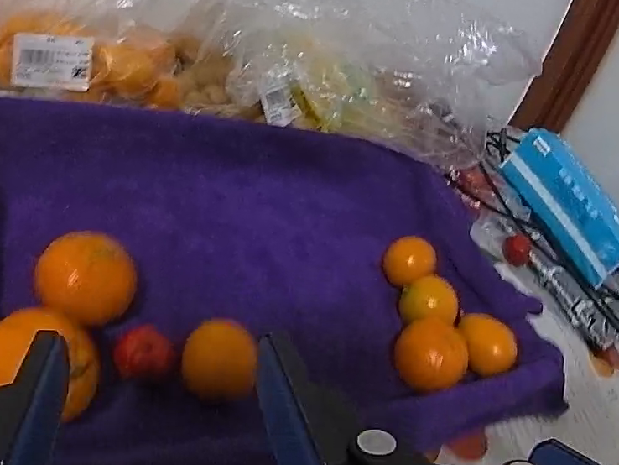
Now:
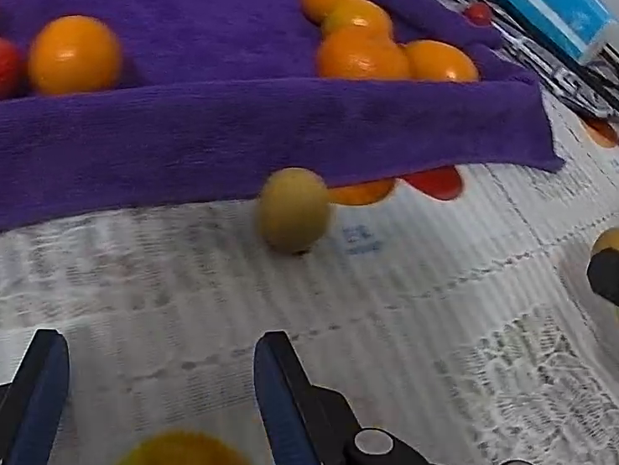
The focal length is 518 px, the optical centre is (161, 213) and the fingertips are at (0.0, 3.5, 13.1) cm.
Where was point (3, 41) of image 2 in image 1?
[160, 337]
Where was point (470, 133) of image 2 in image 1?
[501, 402]
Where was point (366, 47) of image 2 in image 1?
[436, 338]
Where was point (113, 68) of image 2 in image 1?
[250, 375]
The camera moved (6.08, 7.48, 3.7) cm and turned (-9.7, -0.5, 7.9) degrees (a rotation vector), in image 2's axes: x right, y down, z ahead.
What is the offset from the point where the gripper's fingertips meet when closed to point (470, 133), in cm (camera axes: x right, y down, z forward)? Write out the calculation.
In image 1: (501, 402)
Lens distortion: too large to triangulate
Depth ≈ 19.3 cm
Right of the camera ≈ 13.4 cm
Down from the camera ≈ -3.4 cm
Offset = (right, down, depth) - fingertips = (13.4, -3.4, 19.3) - (0.0, 3.5, 13.1) = (13.4, -6.9, 6.2) cm
Between the fingers? no
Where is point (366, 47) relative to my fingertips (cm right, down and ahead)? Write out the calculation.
In image 1: (436, 338)
Lens distortion: too large to triangulate
Depth ≈ 19.1 cm
Right of the camera ≈ 8.3 cm
Down from the camera ≈ -6.7 cm
Offset = (right, down, depth) - fingertips = (8.3, -6.7, 19.1) - (0.0, 3.5, 13.1) = (8.3, -10.2, 6.0) cm
Between the fingers? no
